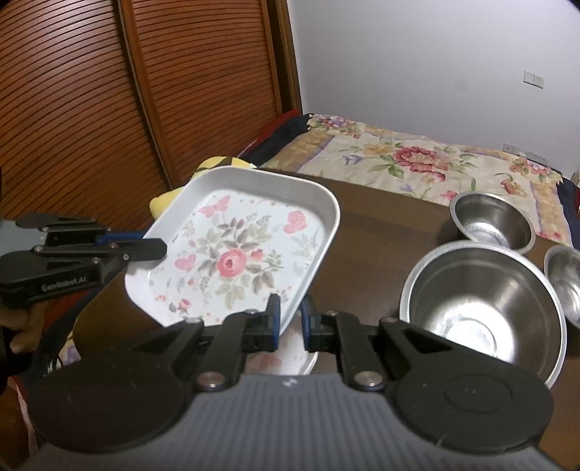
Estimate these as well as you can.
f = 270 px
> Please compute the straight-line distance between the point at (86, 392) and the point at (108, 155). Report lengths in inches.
34.3 in
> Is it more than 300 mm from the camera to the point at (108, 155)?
Yes
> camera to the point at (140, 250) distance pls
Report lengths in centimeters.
18.3 cm
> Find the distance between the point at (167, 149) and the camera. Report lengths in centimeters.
82.2 cm
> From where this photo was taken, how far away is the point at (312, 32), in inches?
67.1 in
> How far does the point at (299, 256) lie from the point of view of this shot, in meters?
0.180 m
